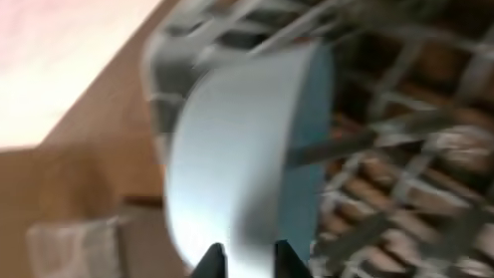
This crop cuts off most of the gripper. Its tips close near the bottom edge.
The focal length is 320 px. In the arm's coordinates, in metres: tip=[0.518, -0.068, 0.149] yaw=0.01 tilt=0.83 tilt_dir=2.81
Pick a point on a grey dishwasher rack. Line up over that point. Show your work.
Grey dishwasher rack: pixel (425, 172)
Spot straight below the gripper: (415, 182)
Offset right in the picture: about 0.005 m
Offset up in the picture: about 0.006 m
Picture right, in the arm's axes = (cos(yaw), sin(yaw)) = (cos(0.01), sin(0.01)) = (1.000, 0.010)
Picture up, in the arm's axes = (-sin(yaw), cos(yaw)) = (-0.010, 1.000)
Move = offset right * picture right + offset up * picture up = 0.005 * (1.000, 0.010) + 0.006 * (-0.010, 1.000) = (0.005, 0.006) m
Target = tip + move = (0.518, -0.068) + (0.005, 0.006) = (0.523, -0.062) m
Distance to move = sqrt(0.005^2 + 0.006^2) = 0.008 m
Lined up before the move (within 0.02 m)? 0.008 < 0.02, so yes
